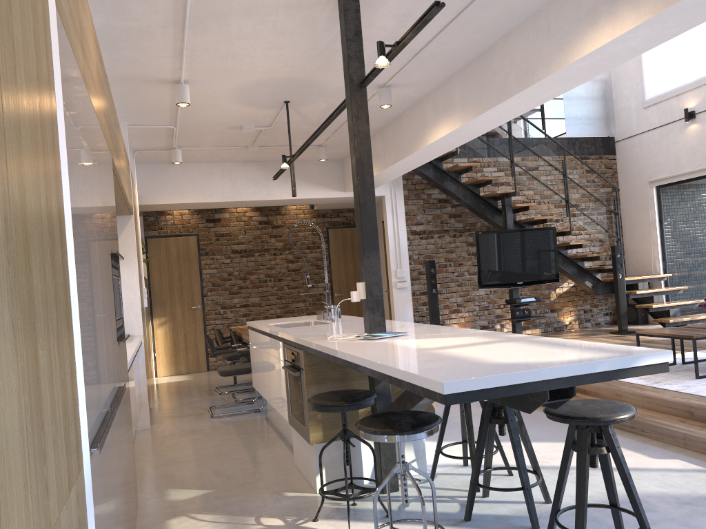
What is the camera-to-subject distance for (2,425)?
79cm

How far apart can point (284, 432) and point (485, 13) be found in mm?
3418

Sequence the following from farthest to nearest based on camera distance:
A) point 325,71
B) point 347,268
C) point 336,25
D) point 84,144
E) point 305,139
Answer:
point 347,268, point 305,139, point 325,71, point 336,25, point 84,144

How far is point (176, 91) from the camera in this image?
472 cm

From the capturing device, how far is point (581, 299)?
9.38 metres

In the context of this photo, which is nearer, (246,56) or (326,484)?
(326,484)

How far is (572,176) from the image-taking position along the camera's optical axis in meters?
8.27

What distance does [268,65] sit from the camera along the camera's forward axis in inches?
180

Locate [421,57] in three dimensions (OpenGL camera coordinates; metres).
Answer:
(0.52, 1.65, -4.65)

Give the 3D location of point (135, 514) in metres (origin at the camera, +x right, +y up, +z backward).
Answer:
(-1.07, -1.18, -3.00)

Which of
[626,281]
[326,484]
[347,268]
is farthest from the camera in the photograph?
[347,268]

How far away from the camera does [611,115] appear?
959 centimetres

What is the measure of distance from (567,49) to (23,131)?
3.44 metres

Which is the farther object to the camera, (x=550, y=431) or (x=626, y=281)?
(x=626, y=281)

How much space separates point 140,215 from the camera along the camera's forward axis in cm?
904

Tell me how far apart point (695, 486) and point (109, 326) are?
9.82 ft

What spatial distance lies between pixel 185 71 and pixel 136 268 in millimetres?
2003

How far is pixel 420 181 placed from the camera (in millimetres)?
8654

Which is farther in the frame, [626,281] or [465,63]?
[626,281]

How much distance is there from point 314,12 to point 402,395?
2.35 metres

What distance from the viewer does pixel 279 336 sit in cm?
418

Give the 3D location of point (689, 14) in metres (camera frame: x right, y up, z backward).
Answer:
(1.70, 1.31, -3.09)

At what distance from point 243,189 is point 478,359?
6231 millimetres
